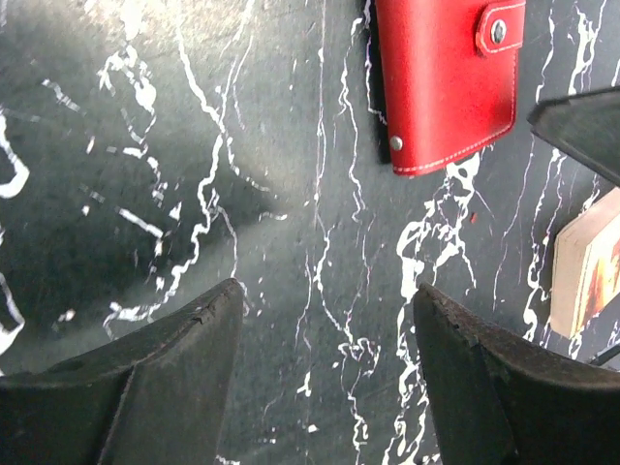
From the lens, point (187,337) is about 9 centimetres away.
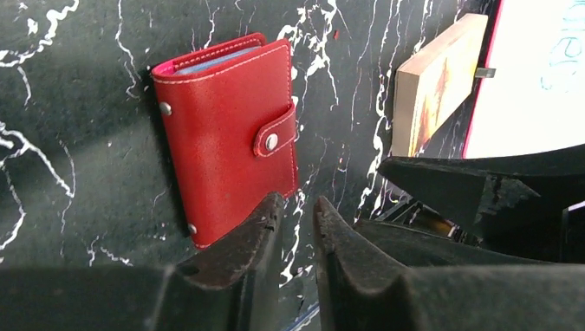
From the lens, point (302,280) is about 36 centimetres away.
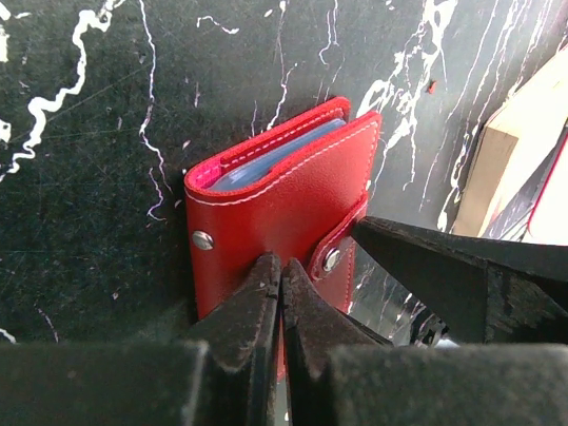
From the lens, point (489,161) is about 31 centimetres away.
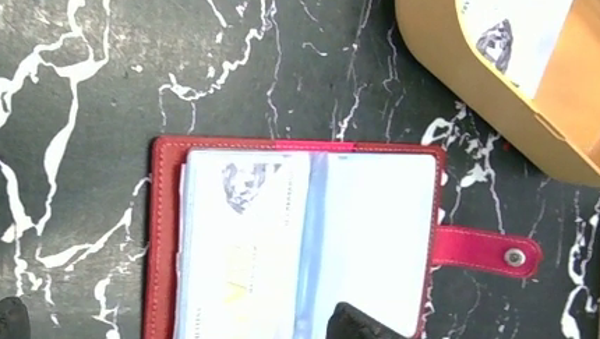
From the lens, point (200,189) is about 25 centimetres away.
